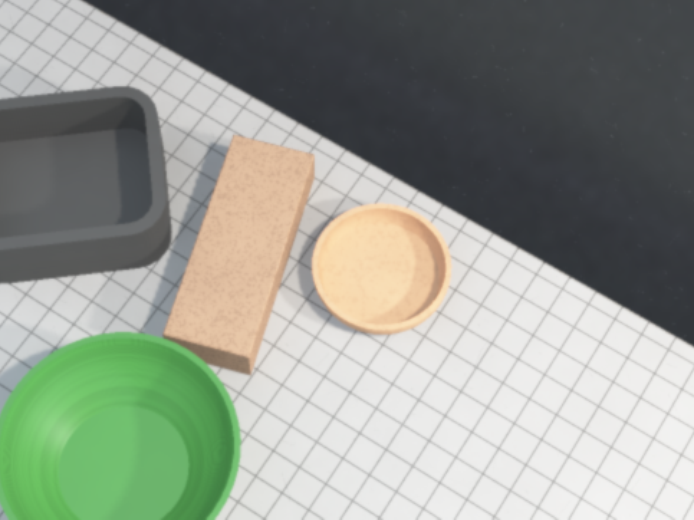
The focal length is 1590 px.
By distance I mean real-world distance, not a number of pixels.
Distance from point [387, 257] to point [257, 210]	82 mm
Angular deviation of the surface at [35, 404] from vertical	35°
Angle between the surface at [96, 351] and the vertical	27°
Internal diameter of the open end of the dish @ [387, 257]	74 mm
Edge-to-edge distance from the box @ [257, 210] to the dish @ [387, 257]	15 mm
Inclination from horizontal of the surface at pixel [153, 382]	49°
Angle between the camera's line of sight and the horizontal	65°
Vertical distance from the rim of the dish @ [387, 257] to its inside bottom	14 mm
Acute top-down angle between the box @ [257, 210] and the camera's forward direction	13°
